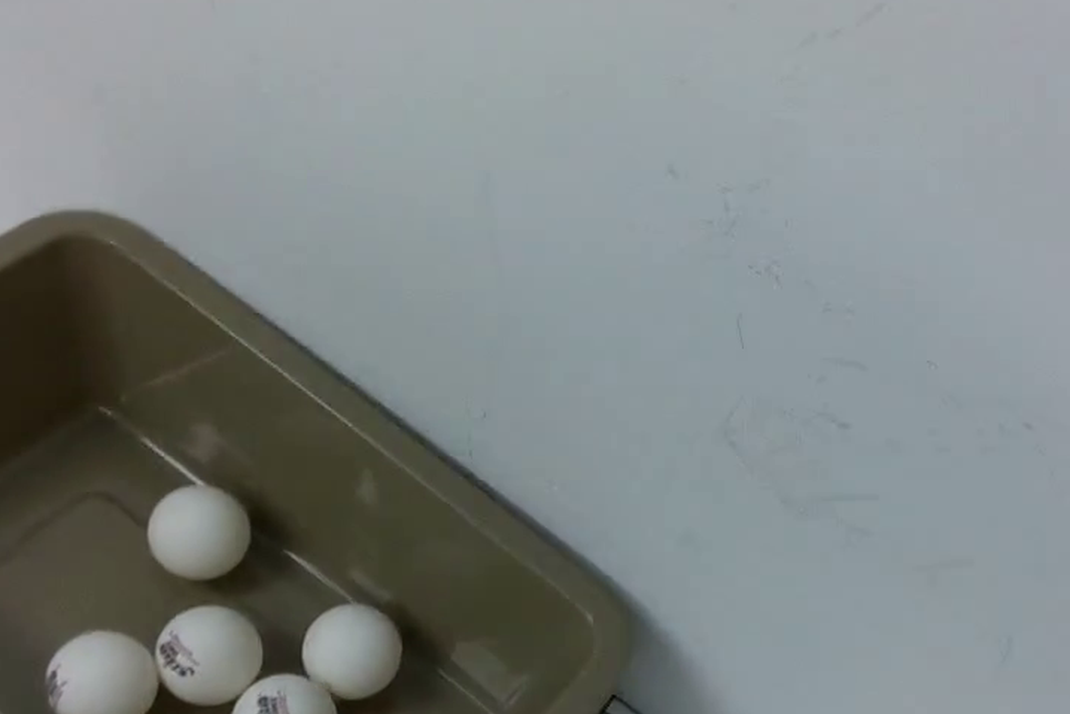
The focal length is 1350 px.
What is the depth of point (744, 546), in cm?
47.2
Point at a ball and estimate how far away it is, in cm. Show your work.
Location: (200, 520)
Edge pixels: (198, 485), (198, 579)
Size in pixels = 579 - 485 = 94 px
Actual size ~ 3.9 cm
Distance from the camera = focal length * actual size / size in pixels = 1350 * 3.9 / 94 = 56.0 cm
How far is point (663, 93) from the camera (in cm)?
34.5
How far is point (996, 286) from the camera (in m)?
0.330
